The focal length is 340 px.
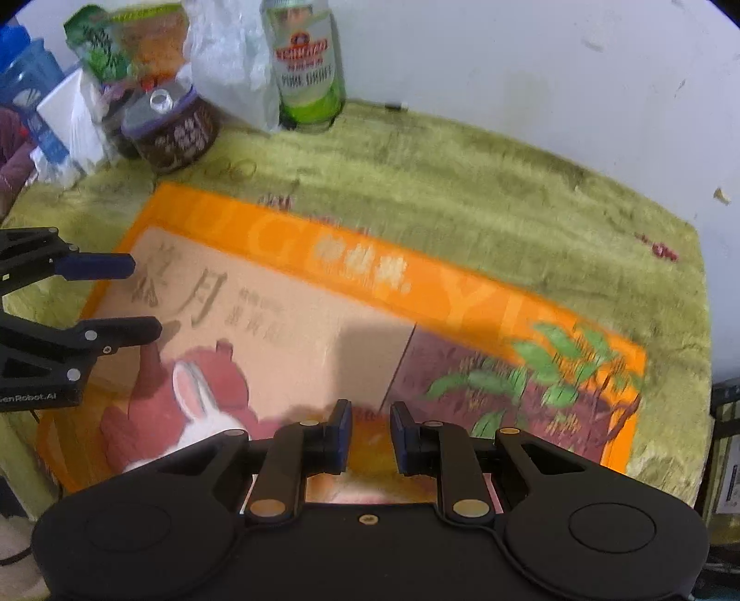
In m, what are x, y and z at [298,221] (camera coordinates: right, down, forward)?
(-0.047, -0.067, 0.214)

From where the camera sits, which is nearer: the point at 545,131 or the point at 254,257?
the point at 254,257

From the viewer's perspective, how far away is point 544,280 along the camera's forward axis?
258mm

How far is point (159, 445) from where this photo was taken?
0.553 feet

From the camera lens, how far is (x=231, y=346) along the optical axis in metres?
0.190

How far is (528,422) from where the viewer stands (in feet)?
0.548

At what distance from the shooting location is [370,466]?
0.544 ft

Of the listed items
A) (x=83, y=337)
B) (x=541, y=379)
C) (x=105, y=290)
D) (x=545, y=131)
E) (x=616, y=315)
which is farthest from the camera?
(x=545, y=131)

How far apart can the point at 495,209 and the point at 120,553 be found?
324mm

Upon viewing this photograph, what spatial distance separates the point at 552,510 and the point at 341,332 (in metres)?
0.150

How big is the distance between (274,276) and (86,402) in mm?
163

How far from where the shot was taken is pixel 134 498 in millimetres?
50

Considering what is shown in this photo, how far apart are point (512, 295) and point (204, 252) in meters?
0.198

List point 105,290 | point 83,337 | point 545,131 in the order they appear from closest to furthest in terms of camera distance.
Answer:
point 83,337
point 105,290
point 545,131

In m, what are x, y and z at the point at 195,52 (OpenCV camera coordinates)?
(-0.167, -0.260, 0.221)

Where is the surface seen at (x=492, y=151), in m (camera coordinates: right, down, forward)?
(0.127, -0.181, 0.313)

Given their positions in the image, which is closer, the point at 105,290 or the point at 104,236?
the point at 105,290

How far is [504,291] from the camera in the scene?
7.63 inches

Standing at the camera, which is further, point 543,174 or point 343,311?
point 543,174

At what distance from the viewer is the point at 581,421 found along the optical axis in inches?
6.43

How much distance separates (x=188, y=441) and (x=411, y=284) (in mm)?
158

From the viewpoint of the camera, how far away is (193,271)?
207 millimetres
